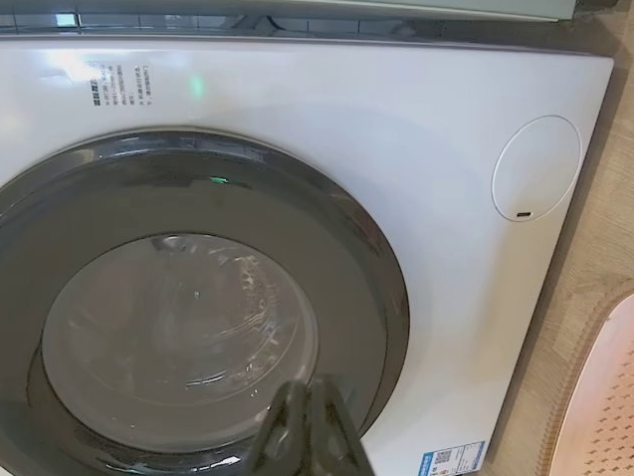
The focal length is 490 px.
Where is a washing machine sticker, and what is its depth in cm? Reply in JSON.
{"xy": [453, 461], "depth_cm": 77.7}
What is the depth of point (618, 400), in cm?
45.5
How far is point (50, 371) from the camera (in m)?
0.54
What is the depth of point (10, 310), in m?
0.47
